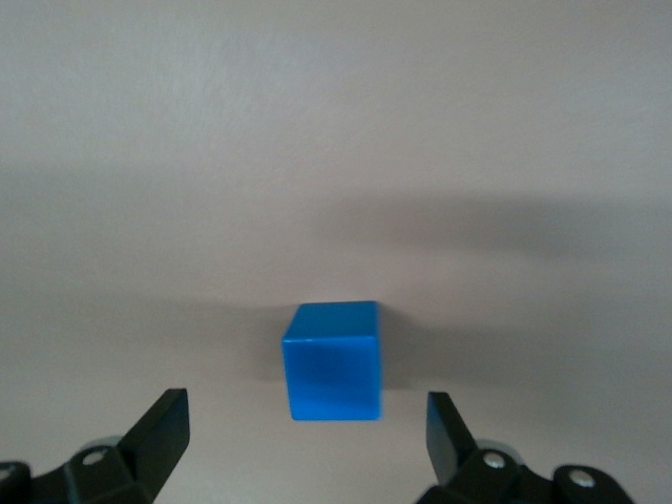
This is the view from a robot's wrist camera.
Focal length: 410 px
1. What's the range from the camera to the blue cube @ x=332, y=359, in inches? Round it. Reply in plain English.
Seen from the camera, the blue cube @ x=332, y=359 lies at a depth of 8in.
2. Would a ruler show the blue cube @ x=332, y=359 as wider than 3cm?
yes
